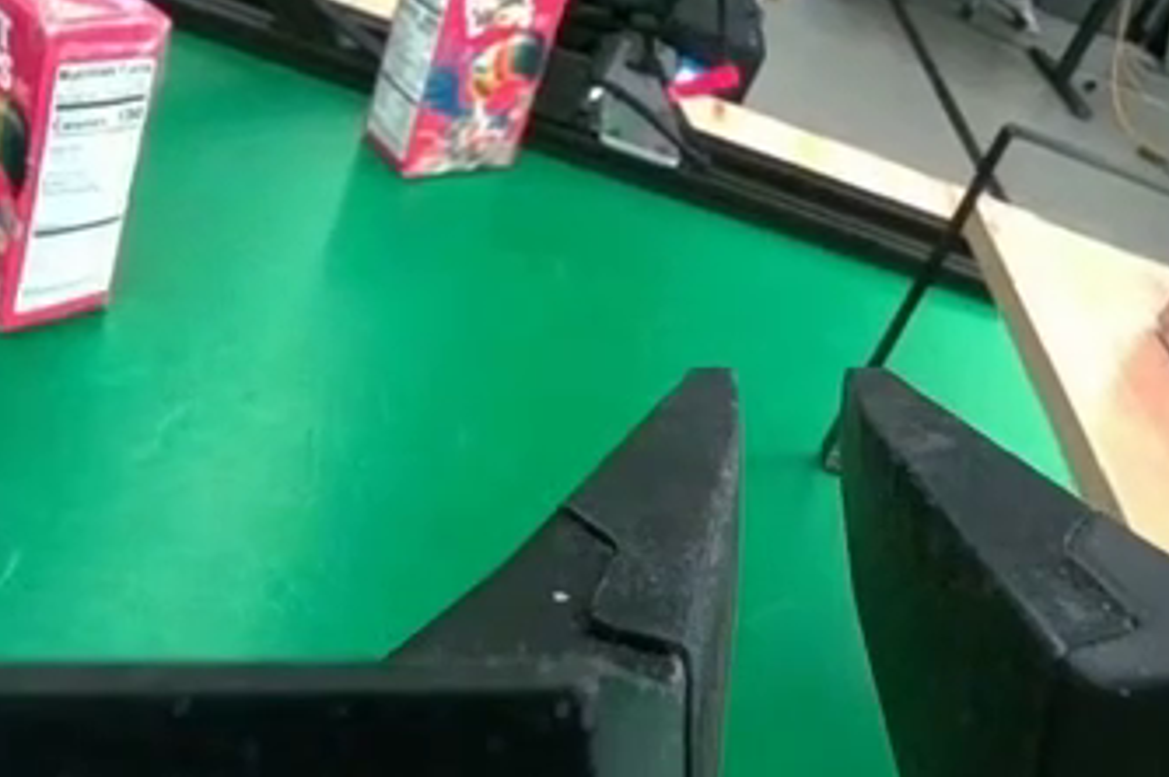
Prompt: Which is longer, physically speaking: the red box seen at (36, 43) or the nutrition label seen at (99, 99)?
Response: The red box

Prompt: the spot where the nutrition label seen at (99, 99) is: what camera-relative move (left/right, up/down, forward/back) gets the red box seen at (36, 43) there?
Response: 0.8 cm to the right, then 1.5 cm down, then 2.2 cm forward

